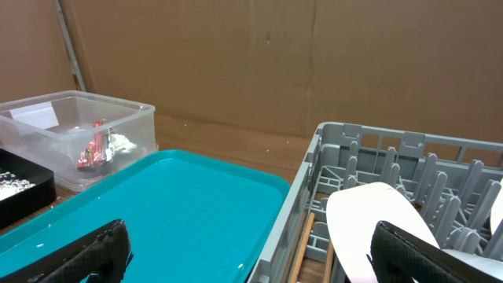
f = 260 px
### Give me the depth of the grey dish rack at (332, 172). (in millimetres)
That's 450 millimeters.

### How far must I translate sideways so my jaws align with the grey dish rack (millimetres)?
145 millimeters right.

